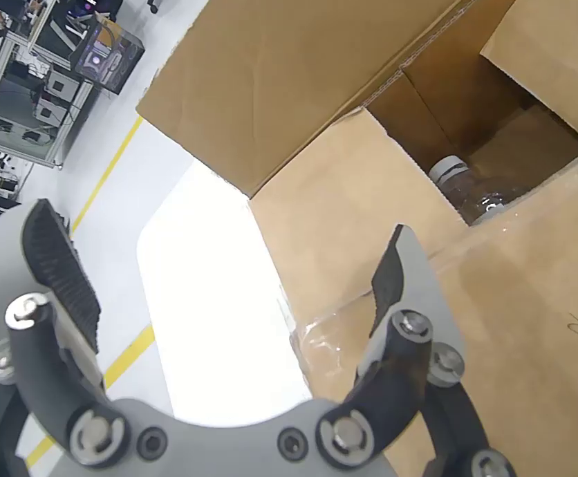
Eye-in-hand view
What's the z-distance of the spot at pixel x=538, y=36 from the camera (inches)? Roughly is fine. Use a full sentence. The spot at pixel x=538, y=36 appears at a camera distance of 8 in.
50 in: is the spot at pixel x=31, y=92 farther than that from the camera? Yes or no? yes
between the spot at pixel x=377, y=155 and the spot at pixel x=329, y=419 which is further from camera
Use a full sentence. Of the two, the spot at pixel x=377, y=155 and the spot at pixel x=329, y=419, the farther is the spot at pixel x=377, y=155.
